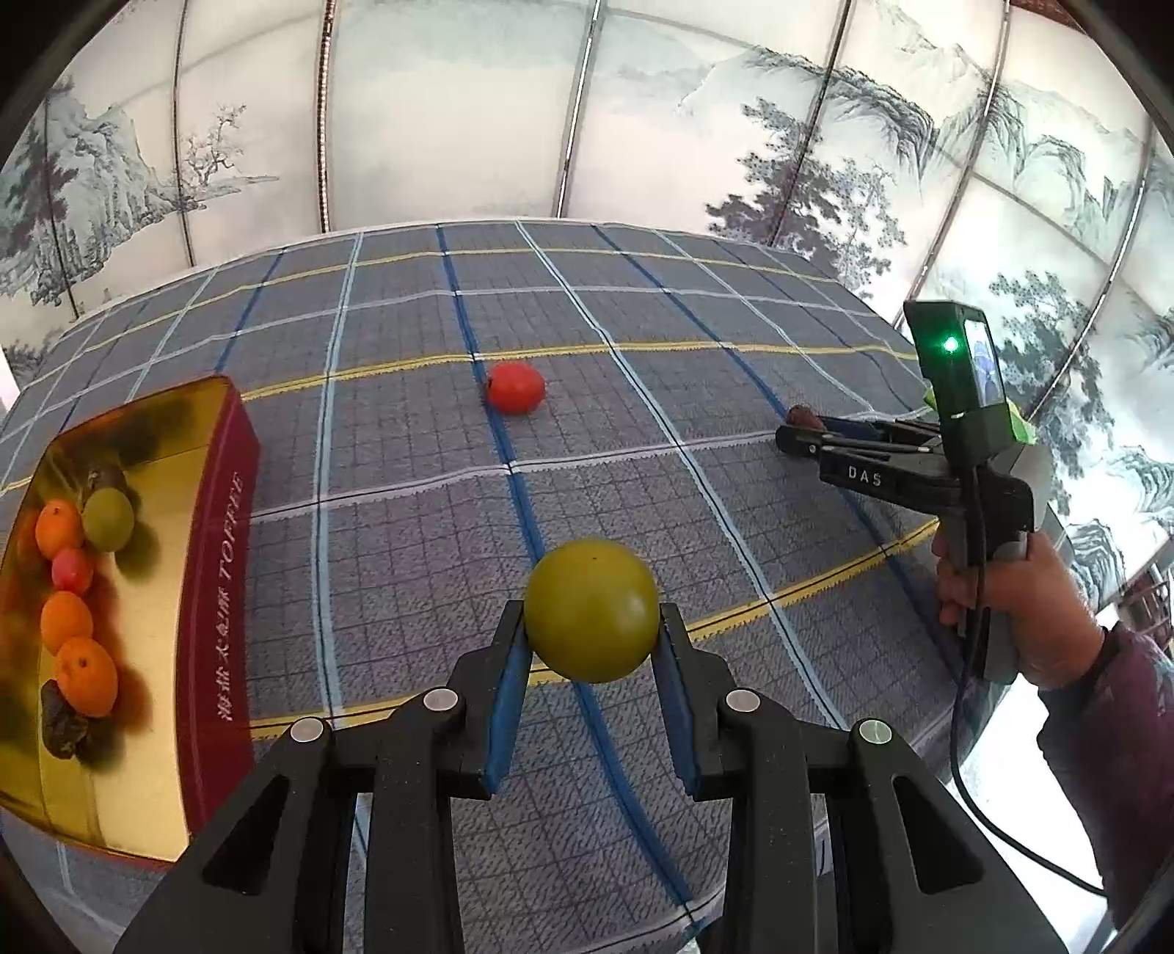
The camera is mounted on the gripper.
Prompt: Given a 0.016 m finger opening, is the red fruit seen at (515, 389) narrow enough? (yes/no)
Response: No

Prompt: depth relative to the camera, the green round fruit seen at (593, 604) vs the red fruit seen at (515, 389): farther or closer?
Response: Closer

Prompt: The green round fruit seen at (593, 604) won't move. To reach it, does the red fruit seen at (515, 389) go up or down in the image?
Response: Down

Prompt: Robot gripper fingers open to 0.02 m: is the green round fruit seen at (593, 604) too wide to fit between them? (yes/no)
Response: Yes

